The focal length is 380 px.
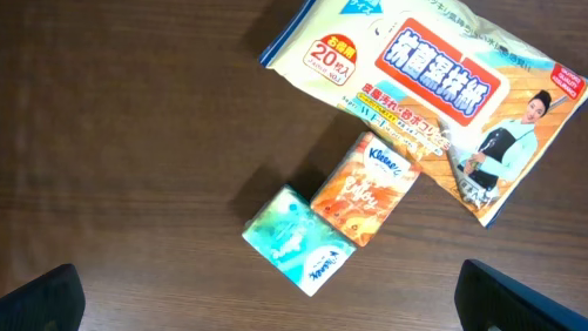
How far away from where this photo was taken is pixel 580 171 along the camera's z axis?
1.047 ft

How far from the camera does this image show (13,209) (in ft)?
1.09

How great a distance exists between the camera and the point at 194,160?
12.88 inches

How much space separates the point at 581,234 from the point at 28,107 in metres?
0.48

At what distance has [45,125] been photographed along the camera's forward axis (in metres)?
0.33

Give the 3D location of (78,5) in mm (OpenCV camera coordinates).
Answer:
(-195, -144, 324)

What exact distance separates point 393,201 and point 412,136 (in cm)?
5.2

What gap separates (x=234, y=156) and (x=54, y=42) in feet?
0.64

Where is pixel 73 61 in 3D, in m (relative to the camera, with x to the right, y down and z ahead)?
(-0.199, -0.093, 0.326)

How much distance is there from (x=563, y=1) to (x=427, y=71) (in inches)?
5.40

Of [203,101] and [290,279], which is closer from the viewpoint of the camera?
[290,279]

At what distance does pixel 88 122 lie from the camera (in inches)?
12.92

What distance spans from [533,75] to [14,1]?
44.2 cm

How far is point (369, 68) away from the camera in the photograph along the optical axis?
29.1 cm

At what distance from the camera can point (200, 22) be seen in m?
0.32

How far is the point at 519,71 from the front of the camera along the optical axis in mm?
285

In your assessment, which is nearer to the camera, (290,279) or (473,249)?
(290,279)

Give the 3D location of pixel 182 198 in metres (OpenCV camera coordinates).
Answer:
(-0.098, 0.029, 0.329)

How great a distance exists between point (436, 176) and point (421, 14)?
0.404ft

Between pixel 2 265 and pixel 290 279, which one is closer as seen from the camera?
pixel 290 279

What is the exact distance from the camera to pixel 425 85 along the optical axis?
0.29 metres
